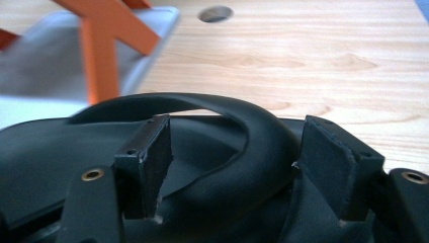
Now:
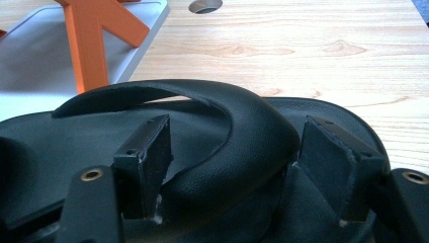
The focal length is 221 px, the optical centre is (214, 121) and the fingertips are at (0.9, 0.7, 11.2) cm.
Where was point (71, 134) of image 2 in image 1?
[84, 140]
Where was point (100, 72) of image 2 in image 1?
[111, 80]
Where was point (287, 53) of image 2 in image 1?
[297, 66]
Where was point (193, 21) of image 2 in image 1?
[203, 30]
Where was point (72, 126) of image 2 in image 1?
[86, 132]
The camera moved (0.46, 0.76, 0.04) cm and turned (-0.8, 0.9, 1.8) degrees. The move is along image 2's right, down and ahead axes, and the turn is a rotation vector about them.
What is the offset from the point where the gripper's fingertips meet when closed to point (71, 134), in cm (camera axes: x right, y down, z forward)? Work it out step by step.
In image 1: (84, 140)
Lens distortion: small
Without the rotation = (84, 140) rotated by (0.8, -0.9, -1.8) degrees = (80, 141)
Parallax in x = 80 - 71 = 9 px, too small to triangulate
Depth by eye: about 16.4 cm
Right of the camera = (x - centre x) * depth / focal length = (71 - 214) * 16.4 / 221 = -10.6 cm
Down from the camera = (y - centre y) * depth / focal length = (134 - 121) * 16.4 / 221 = 1.0 cm
From the fingertips = (right, down, depth) - fingertips = (-10.6, 1.0, 16.4) - (0.9, 0.7, 11.2) = (-11.5, 0.3, 5.2) cm
Between the fingers? no
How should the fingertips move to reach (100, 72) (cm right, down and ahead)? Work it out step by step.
In image 1: (111, 80)
Lens distortion: small
Without the rotation = (111, 80) rotated by (0.8, -0.9, -1.8) degrees = (105, 80)
Parallax in y = 80 - 72 = 8 px, too small to triangulate
Depth by eye: about 19.7 cm
Right of the camera = (x - centre x) * depth / focal length = (100 - 214) * 19.7 / 221 = -10.2 cm
Down from the camera = (y - centre y) * depth / focal length = (72 - 121) * 19.7 / 221 = -4.4 cm
From the fingertips = (right, down, depth) - fingertips = (-10.2, -4.4, 19.7) - (0.9, 0.7, 11.2) = (-11.1, -5.1, 8.5) cm
Between the fingers? no
